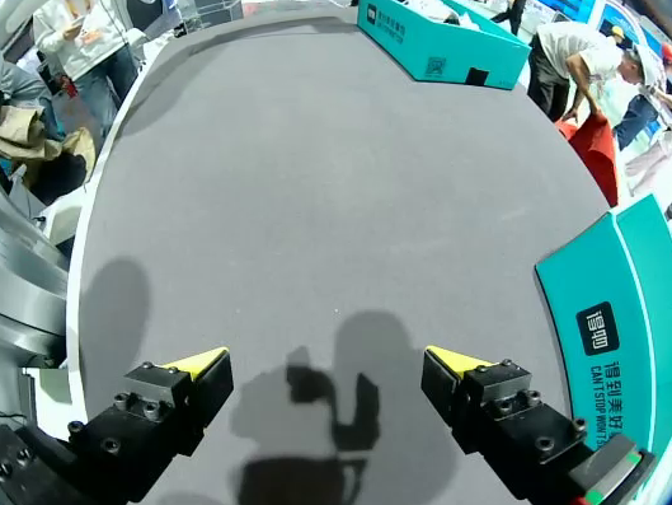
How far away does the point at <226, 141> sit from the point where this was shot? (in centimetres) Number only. 35.3
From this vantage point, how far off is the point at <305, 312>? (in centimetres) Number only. 25.7
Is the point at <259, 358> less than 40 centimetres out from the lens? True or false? True
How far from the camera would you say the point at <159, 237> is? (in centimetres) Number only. 28.6
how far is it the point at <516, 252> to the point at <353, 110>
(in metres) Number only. 0.318
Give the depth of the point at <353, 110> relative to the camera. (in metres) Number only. 0.385
